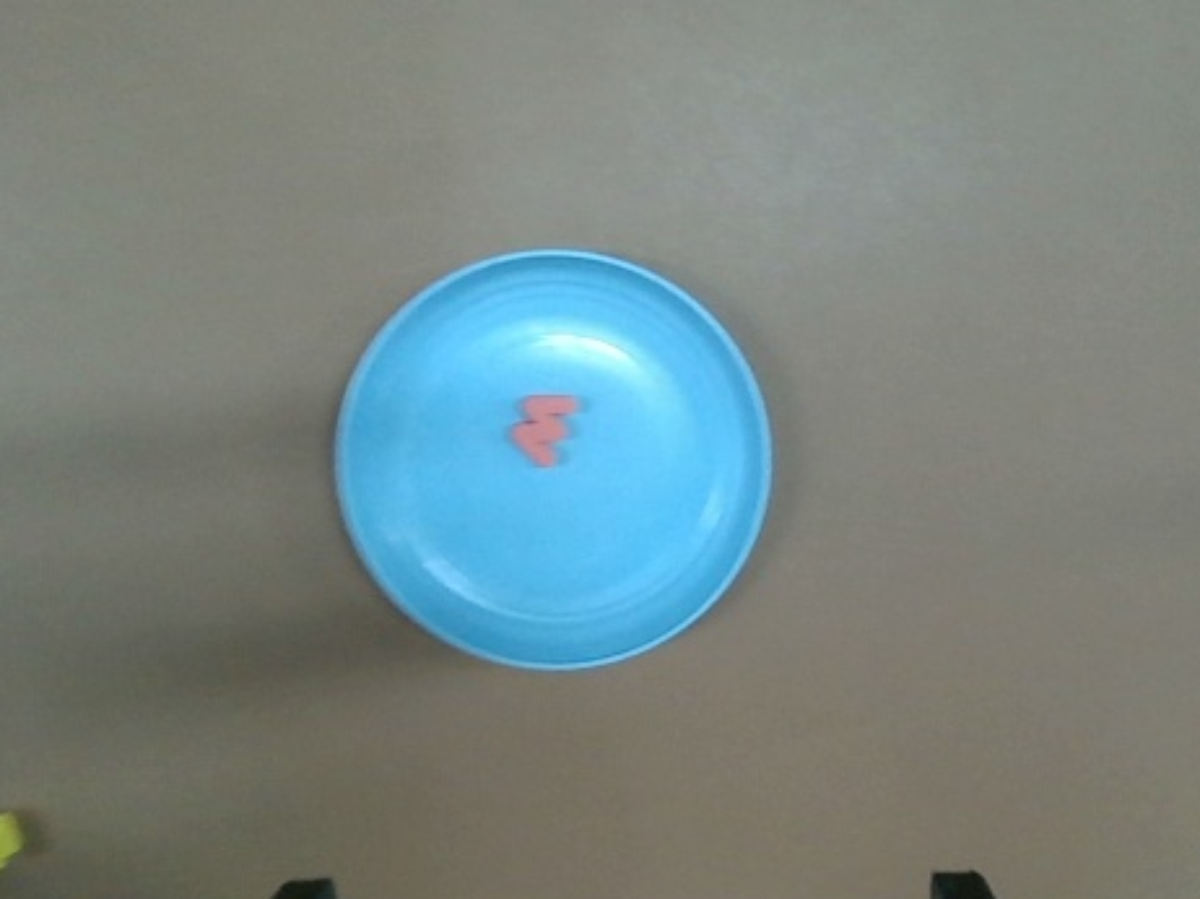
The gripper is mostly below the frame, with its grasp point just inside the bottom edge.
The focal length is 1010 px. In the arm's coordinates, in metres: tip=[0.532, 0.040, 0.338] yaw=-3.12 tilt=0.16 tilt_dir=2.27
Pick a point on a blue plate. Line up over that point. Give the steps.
Blue plate: pixel (557, 461)
Where the gripper would land: (606, 485)
Error right in the picture ≈ -0.023 m
Error up in the picture ≈ 0.013 m
Picture right, in the arm's axes = (cos(yaw), sin(yaw)) = (cos(-3.12), sin(-3.12)) = (-1.000, -0.022)
Picture up, in the arm's axes = (-sin(yaw), cos(yaw)) = (0.022, -1.000)
Move = error right · picture right + error up · picture up = -0.023 · (-1.000, -0.022) + 0.013 · (0.022, -1.000) = (0.023, -0.012) m
Goal = tip + move = (0.532, 0.040) + (0.023, -0.012) = (0.555, 0.028) m
Distance to move = √(0.023² + (-0.012)²) = 0.026 m
Already lined up (within 0.02 m)? 0.026 ≥ 0.02, so no
